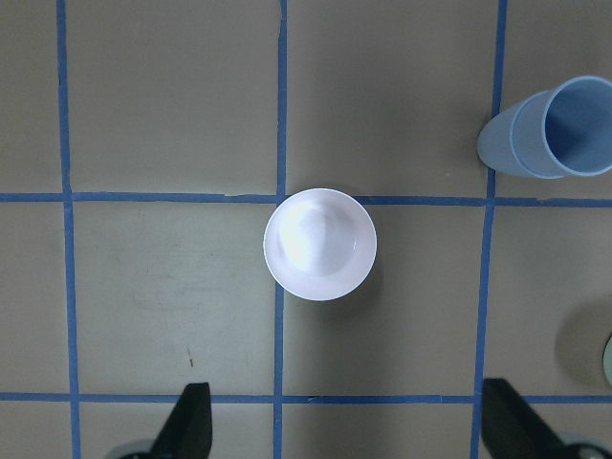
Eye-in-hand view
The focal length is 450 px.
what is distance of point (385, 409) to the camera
It's 533 millimetres away.

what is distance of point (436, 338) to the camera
It's 527 millimetres away.

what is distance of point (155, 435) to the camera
It's 533 millimetres away.

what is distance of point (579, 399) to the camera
It's 540 millimetres away.

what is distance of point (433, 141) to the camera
It's 500 millimetres away.

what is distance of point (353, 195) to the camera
It's 506 millimetres away.

